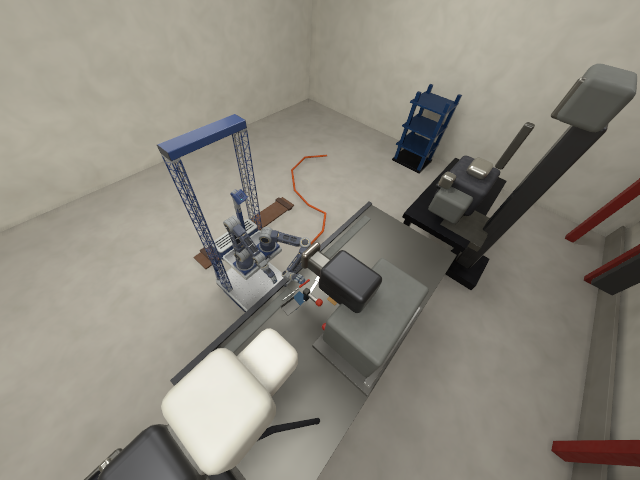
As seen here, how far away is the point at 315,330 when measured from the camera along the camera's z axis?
2035 millimetres

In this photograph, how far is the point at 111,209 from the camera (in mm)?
3743

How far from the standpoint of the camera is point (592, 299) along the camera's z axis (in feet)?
11.190

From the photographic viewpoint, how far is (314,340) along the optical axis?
198.7 centimetres

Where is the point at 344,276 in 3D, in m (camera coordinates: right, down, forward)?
(0.157, 0.234, 1.653)

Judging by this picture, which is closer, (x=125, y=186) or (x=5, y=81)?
(x=5, y=81)

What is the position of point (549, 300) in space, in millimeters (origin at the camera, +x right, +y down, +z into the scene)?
(2979, 785, 3352)

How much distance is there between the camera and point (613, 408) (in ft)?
7.892

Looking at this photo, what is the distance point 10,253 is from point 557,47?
7.400 metres

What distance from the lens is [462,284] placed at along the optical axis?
338.6 cm

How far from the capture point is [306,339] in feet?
6.520

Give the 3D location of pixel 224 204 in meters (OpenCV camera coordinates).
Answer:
(-1.470, -0.546, 3.974)

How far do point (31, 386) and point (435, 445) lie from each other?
3.725 metres

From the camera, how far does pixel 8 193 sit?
3225 mm

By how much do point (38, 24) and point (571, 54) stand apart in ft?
20.328

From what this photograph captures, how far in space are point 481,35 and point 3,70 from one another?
5866 millimetres

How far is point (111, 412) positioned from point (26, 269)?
216.5cm

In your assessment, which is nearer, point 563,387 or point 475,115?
point 563,387

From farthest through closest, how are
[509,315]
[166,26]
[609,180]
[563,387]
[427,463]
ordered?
[609,180]
[166,26]
[509,315]
[563,387]
[427,463]

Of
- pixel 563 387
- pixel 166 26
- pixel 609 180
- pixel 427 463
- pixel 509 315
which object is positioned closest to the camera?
pixel 427 463

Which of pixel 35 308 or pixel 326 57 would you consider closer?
pixel 35 308

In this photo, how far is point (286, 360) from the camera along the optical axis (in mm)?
1120

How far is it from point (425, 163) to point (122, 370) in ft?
17.728
